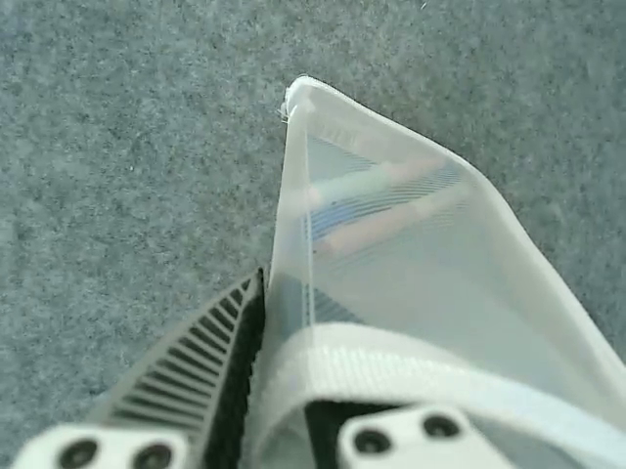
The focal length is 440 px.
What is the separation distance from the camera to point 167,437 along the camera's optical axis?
73 mm

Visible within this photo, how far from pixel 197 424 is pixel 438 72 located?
26.1 centimetres

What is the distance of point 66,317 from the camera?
245 millimetres

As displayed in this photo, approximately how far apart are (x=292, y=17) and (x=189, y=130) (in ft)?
0.284

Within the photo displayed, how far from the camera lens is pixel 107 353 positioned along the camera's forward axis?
25.4cm

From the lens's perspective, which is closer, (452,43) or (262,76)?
(262,76)

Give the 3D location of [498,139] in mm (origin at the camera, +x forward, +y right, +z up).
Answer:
(298, 125, 65)

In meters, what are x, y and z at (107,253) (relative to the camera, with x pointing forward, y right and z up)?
(0.245, -0.113, -0.010)

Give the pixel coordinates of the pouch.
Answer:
(421, 282)

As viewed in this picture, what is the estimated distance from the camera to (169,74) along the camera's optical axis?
0.238 metres

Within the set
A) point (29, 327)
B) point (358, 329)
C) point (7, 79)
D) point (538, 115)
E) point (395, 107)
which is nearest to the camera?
point (358, 329)

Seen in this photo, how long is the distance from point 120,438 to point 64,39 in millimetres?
220

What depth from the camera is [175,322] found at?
0.855 ft

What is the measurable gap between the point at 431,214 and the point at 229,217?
0.127 metres

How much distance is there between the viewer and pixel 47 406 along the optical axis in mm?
250

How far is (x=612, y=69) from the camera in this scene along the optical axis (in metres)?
0.314

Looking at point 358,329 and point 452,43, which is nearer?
point 358,329

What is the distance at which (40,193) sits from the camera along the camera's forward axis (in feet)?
0.757
